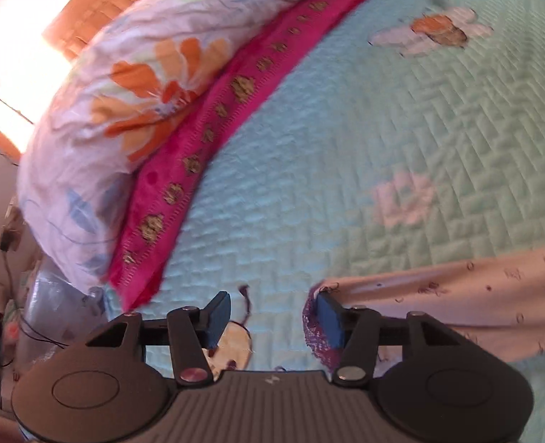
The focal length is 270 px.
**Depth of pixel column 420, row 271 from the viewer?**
roughly 12.9 cm

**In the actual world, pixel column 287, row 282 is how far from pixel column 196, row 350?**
roughly 13.0 cm

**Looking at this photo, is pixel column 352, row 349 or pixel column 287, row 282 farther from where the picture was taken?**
pixel column 287, row 282

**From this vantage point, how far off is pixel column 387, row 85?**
roughly 22.5 cm

